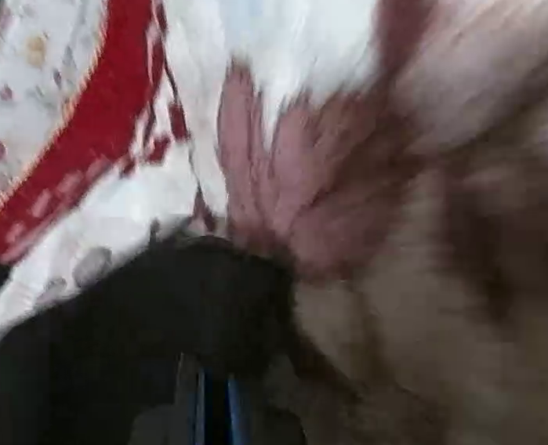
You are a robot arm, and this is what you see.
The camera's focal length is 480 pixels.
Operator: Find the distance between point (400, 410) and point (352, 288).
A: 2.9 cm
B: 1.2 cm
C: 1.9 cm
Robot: A
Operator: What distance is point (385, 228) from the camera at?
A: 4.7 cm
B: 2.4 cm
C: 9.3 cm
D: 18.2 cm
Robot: C
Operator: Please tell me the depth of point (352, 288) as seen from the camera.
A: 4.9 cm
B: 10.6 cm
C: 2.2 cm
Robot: B
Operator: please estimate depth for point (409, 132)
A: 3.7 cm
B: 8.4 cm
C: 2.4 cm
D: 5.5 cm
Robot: B
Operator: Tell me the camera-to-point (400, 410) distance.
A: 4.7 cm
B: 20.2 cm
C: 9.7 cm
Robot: C
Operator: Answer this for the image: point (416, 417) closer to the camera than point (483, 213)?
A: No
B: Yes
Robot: A
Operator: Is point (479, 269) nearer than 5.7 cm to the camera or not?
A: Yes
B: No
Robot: B
